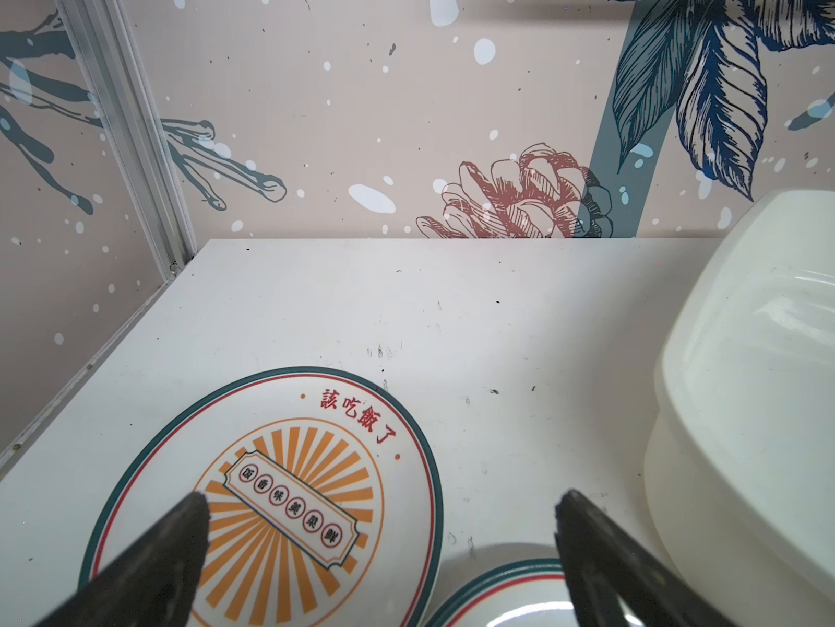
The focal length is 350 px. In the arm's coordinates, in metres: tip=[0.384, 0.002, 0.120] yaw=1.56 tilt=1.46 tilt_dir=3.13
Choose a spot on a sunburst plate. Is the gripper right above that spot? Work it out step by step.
Sunburst plate: pixel (295, 477)
Going straight down, the gripper lands: below the picture
Error right in the picture ≈ -0.051 m
Error up in the picture ≈ 0.077 m
Picture right, in the arm's axes = (cos(yaw), sin(yaw)) = (cos(1.56), sin(1.56)) = (0.011, 1.000)
Picture up, in the arm's axes = (-sin(yaw), cos(yaw)) = (-1.000, 0.011)
Move = error right × picture right + error up × picture up = -0.051 × (0.011, 1.000) + 0.077 × (-1.000, 0.011) = (-0.078, -0.050) m
Goal = tip + move = (0.384, 0.002) + (-0.078, -0.050) = (0.306, -0.048) m
Length of the move = √((-0.078)² + (-0.050)²) = 0.093 m
Lined up (within 0.02 m)? 0.093 ≥ 0.02, so no
